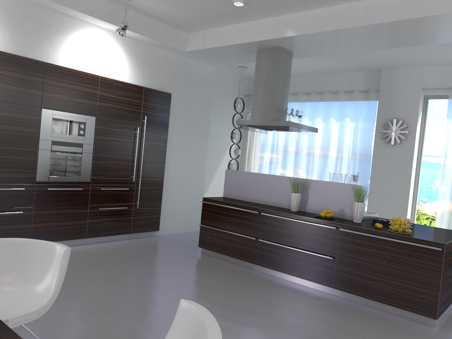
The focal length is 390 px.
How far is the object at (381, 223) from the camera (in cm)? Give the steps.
Edge pixels: (371, 222), (389, 224)
Actual size ~ 22.3 cm
Apparent size = sqrt((389 - 371)**2 + (224 - 222)**2) = 18 px
Depth = focal length * actual size / apparent size = 390 * 22.3 / 18 = 483.2 cm
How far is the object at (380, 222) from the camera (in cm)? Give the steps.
Edge pixels: (371, 220), (389, 222)
Actual size ~ 22.1 cm
Apparent size = sqrt((389 - 371)**2 + (222 - 220)**2) = 18 px
Depth = focal length * actual size / apparent size = 390 * 22.1 / 18 = 478.8 cm
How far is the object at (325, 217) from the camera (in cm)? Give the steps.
Edge pixels: (315, 216), (334, 219)
Actual size ~ 24.1 cm
Apparent size = sqrt((334 - 315)**2 + (219 - 216)**2) = 19 px
Depth = focal length * actual size / apparent size = 390 * 24.1 / 19 = 494.7 cm
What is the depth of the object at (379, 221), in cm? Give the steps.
Edge pixels: (372, 220), (389, 220)
Actual size ~ 22.1 cm
Apparent size = 389 - 372 = 17 px
Depth = focal length * actual size / apparent size = 390 * 22.1 / 17 = 507.0 cm
